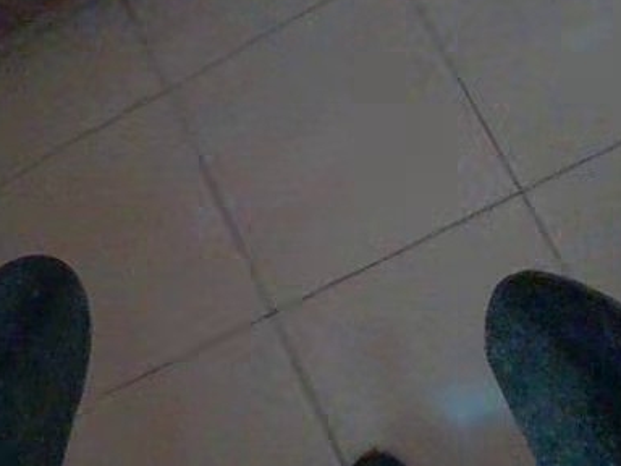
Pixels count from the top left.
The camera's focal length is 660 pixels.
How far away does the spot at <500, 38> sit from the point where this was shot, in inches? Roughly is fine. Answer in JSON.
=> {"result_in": 29}
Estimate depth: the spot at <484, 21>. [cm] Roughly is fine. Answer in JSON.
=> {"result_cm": 73}
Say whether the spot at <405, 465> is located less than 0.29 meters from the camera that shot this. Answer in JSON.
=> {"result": false}
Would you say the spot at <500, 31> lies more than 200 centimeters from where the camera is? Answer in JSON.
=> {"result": false}
